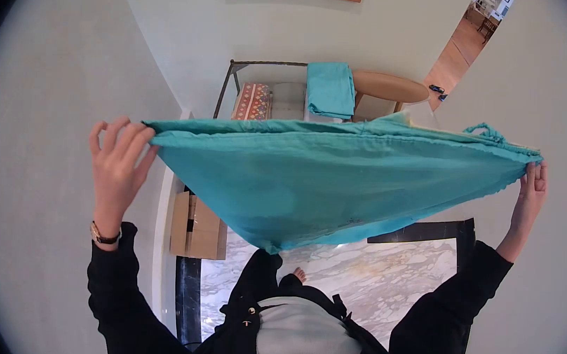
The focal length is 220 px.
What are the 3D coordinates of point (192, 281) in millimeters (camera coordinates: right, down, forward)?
(-668, 750, 1329)

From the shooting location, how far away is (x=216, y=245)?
4.010ft

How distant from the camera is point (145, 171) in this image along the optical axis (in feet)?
0.788

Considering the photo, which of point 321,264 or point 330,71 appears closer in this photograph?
point 330,71

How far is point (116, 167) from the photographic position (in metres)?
0.193

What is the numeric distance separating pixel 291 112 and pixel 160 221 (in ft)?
3.612

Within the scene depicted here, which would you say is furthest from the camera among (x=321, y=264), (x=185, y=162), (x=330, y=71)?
(x=321, y=264)

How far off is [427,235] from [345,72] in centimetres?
142.7

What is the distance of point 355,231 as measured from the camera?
100.5 centimetres

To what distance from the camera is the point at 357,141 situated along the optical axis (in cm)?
20.6

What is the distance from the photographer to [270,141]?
215 millimetres

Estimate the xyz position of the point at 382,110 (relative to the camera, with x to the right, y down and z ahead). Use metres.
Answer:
(0.612, -0.417, 1.194)

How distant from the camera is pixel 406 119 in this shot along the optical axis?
0.632 feet

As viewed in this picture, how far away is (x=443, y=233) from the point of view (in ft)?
4.783

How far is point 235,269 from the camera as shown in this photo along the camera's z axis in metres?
1.367

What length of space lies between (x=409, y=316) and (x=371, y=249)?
1150 mm

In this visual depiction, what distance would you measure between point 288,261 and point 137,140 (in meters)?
1.354

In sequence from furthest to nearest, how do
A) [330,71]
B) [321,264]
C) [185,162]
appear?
[321,264] → [330,71] → [185,162]

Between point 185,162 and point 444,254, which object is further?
point 444,254

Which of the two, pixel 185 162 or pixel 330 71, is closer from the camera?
pixel 185 162

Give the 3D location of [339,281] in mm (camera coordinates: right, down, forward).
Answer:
(380, 721, 1333)

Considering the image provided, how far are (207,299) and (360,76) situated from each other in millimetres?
1672

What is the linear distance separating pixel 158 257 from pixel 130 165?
1.177 meters
